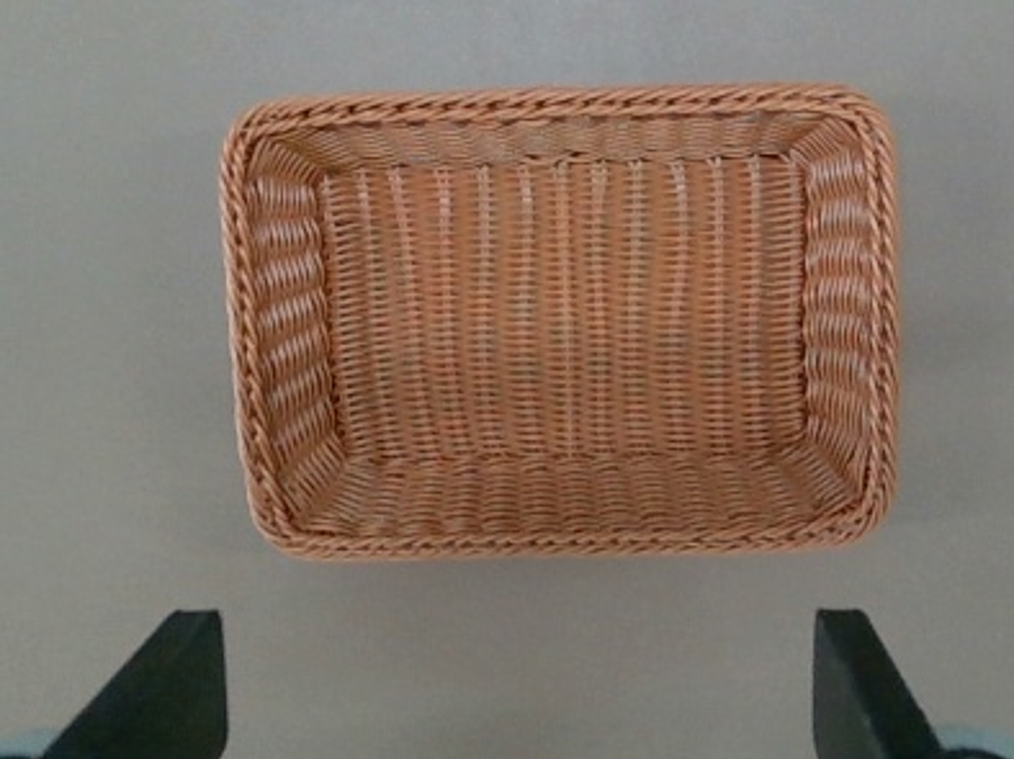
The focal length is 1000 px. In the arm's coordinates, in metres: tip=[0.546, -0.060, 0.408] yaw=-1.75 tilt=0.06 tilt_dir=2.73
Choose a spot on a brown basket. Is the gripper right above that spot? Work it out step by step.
Brown basket: pixel (539, 320)
Going straight down, the gripper lands at: (577, 258)
Gap right in the picture ≈ -0.023 m
Gap up in the picture ≈ -0.036 m
Picture right, in the arm's axes = (cos(yaw), sin(yaw)) = (cos(-1.75), sin(-1.75)) = (-0.178, -0.984)
Picture up, in the arm's axes = (-sin(yaw), cos(yaw)) = (0.984, -0.178)
Move = gap right * picture right + gap up * picture up = -0.023 * (-0.178, -0.984) + (-0.036) * (0.984, -0.178) = (-0.031, 0.029) m
Goal = tip + move = (0.546, -0.060) + (-0.031, 0.029) = (0.515, -0.031) m
Distance to move = sqrt((-0.031)^2 + 0.029^2) = 0.042 m
Lined up (within 0.02 m)? 0.042 >= 0.02, so no
